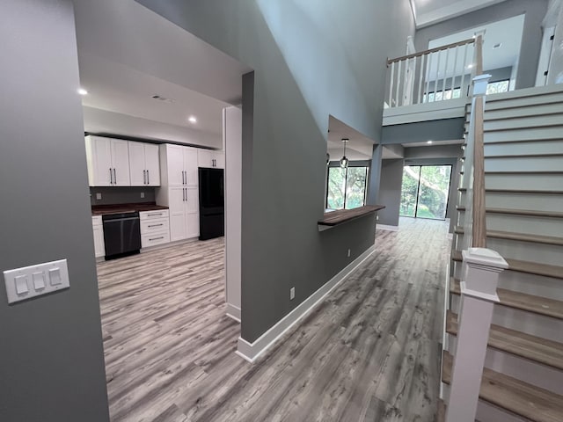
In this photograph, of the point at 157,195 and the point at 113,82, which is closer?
the point at 113,82

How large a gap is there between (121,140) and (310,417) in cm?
501

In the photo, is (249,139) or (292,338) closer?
(249,139)

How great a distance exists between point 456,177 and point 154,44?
8291 mm

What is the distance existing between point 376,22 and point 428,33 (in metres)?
4.79

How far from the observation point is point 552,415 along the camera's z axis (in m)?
1.18

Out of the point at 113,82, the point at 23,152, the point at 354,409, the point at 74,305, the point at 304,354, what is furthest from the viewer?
the point at 113,82

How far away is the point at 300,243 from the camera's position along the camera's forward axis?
7.80 feet

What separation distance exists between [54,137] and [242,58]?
1101mm

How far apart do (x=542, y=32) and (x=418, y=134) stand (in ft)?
14.7

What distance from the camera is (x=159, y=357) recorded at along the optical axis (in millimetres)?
1929

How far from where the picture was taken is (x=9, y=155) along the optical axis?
2.58 feet

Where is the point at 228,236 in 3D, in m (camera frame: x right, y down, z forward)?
(-0.56, 0.26, 2.43)

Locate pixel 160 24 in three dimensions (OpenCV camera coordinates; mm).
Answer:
(-581, -898, 1108)

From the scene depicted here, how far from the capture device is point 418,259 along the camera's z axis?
4645 mm

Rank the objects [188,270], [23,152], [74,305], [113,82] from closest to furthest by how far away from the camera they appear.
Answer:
[23,152]
[74,305]
[113,82]
[188,270]

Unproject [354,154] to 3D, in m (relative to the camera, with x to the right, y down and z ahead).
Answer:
(2.19, -1.72, 6.98)

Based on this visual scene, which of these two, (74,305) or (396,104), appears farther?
(396,104)

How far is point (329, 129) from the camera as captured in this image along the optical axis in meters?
3.37

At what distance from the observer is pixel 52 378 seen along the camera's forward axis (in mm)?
935

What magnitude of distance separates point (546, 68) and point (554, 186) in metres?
5.12

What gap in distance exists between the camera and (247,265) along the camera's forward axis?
1831 millimetres

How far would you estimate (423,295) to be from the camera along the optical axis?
10.3ft
